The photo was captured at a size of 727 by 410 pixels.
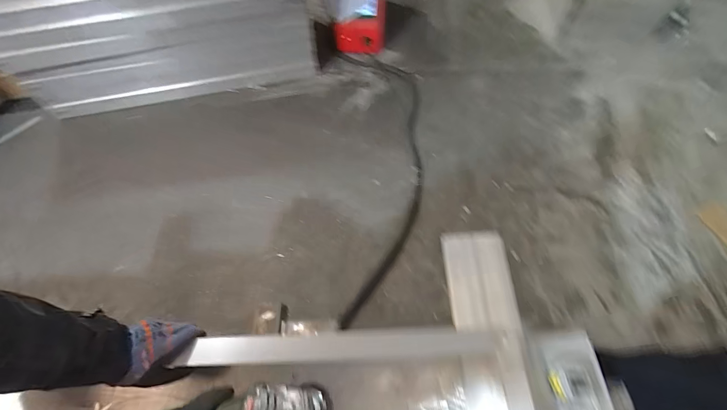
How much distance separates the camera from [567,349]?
0.579 meters

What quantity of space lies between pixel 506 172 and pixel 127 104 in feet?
6.195

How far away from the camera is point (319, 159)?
1.675 m

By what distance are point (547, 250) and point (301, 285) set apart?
0.990 metres

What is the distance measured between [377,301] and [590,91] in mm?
1438

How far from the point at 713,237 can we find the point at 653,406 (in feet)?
2.891

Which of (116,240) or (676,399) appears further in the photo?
(116,240)

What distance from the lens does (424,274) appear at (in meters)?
1.229

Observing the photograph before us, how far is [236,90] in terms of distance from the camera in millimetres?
1567

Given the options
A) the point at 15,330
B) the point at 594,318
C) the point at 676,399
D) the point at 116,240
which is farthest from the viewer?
the point at 116,240

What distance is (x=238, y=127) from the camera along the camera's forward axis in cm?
163.0

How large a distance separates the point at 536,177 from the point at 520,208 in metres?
0.176

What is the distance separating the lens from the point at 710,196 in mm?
1553

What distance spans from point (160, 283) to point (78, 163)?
0.882 metres

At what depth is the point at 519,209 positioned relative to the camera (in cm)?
135.5

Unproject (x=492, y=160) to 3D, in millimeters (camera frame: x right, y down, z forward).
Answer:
(593, -205, 1450)

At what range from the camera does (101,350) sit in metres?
0.482

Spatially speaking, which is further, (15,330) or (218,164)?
(218,164)

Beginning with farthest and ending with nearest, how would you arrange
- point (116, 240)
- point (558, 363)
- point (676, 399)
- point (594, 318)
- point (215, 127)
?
point (215, 127) → point (116, 240) → point (594, 318) → point (676, 399) → point (558, 363)

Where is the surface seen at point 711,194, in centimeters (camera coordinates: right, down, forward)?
(170.3, -4.9, 154.7)

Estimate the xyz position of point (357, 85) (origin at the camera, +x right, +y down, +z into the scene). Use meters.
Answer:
(-0.033, -0.603, 1.595)

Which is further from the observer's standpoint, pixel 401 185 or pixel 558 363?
pixel 401 185

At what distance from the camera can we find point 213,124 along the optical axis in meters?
1.607
